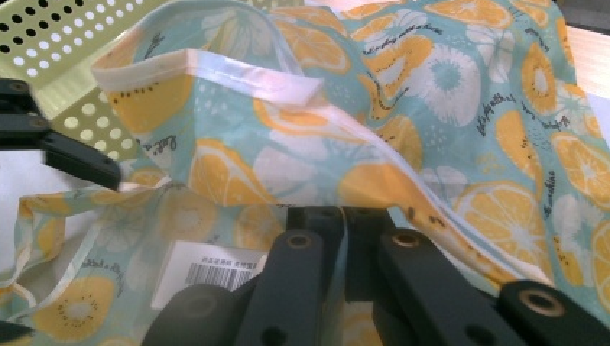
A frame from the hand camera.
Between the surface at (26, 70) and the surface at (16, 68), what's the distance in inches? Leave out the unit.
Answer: 0.3
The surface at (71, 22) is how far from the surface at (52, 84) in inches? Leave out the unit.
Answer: 3.0
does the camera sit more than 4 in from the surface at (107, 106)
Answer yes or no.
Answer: yes
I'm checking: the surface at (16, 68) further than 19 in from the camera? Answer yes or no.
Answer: no
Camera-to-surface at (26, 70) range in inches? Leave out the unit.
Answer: 13.7
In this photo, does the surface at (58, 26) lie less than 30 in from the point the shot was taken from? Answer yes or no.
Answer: yes
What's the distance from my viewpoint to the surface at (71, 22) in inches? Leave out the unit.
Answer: 14.0
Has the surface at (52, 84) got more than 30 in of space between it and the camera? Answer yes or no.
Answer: no
